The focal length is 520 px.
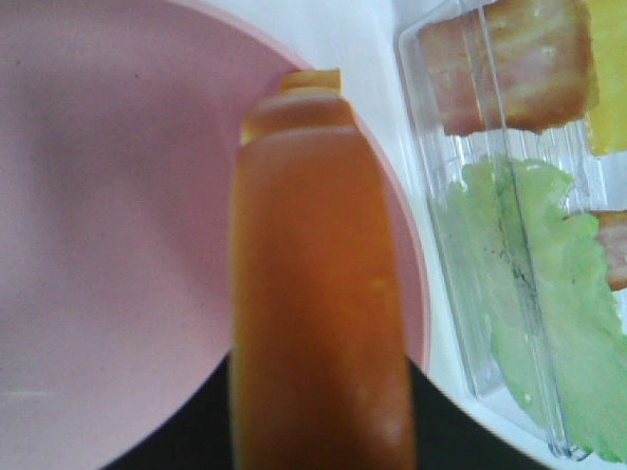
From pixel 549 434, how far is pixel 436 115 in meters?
0.135

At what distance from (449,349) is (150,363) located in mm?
134

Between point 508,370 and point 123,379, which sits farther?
point 508,370

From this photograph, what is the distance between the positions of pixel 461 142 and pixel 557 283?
0.065 m

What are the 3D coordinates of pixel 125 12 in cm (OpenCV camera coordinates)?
(-5.3, -6.3, 14.6)

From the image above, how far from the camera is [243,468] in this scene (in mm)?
65

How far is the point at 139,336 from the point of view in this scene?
0.554 feet

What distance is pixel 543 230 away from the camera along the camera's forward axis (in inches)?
6.96

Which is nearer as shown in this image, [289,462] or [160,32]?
[289,462]

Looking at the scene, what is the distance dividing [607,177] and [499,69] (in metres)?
0.156

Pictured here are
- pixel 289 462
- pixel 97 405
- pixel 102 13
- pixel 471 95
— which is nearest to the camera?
pixel 289 462

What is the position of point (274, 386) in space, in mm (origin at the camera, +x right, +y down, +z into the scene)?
(-5, 19, 66)

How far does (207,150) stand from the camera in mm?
177

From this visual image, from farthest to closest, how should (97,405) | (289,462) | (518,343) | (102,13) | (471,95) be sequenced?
(518,343), (471,95), (97,405), (102,13), (289,462)

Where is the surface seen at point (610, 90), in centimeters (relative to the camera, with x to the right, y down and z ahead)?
(15.1, -7.4, 26.7)

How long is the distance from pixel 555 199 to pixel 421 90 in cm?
7.8

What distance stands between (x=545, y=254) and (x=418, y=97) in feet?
0.282

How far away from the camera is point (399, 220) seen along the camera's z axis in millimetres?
189

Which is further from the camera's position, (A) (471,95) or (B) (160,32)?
(A) (471,95)

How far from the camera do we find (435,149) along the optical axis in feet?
0.731

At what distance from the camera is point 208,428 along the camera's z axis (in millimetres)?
76

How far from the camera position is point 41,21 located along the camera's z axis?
0.138m

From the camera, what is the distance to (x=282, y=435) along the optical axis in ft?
0.211
